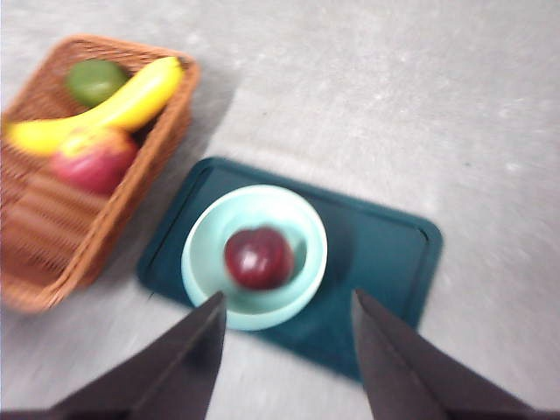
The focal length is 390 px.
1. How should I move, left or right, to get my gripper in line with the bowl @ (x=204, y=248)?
Left.
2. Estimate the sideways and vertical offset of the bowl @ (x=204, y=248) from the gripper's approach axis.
Left: 0.07m, then down: 0.09m.
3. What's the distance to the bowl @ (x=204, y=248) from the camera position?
About 0.35m.
